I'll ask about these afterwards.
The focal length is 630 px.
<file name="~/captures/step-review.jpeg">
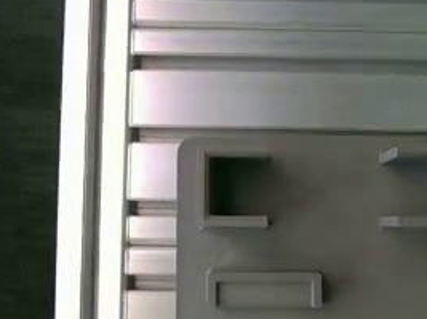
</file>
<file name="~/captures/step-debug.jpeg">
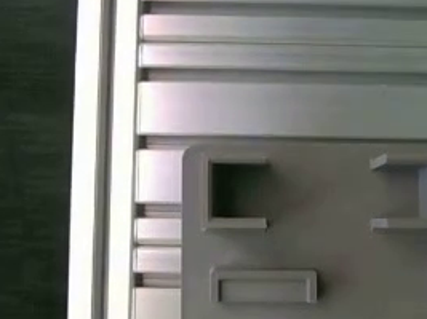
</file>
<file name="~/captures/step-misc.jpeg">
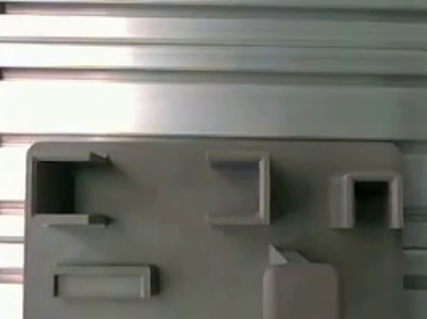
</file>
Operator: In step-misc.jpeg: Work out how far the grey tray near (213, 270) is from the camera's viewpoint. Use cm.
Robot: That's 36 cm.
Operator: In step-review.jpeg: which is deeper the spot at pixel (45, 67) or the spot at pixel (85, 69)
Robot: The spot at pixel (45, 67) sits farther back.
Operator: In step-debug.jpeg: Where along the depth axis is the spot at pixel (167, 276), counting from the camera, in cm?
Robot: Approximately 37 cm.
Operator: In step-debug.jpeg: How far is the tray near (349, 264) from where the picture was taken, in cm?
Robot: Around 35 cm.
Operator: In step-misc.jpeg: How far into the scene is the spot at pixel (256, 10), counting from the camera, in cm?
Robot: The spot at pixel (256, 10) sits about 38 cm away.
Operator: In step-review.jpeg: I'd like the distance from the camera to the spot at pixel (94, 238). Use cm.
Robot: Its depth is about 35 cm.
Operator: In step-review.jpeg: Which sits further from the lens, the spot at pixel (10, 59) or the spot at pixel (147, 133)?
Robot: The farther one is the spot at pixel (10, 59).
